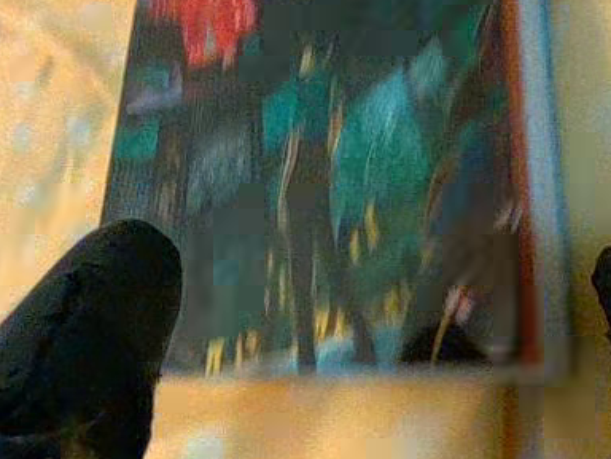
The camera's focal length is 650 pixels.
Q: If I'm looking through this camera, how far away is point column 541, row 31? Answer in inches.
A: Somewhere near 4.6 inches.
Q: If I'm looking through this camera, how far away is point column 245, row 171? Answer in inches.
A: Somewhere near 6.2 inches.
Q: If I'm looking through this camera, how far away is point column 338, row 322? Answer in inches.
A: Somewhere near 5.0 inches.
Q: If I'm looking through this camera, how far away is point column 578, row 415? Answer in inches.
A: Somewhere near 4.2 inches.
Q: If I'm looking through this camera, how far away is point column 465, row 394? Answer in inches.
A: Somewhere near 4.5 inches.
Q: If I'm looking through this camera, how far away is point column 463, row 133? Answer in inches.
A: Somewhere near 4.5 inches.
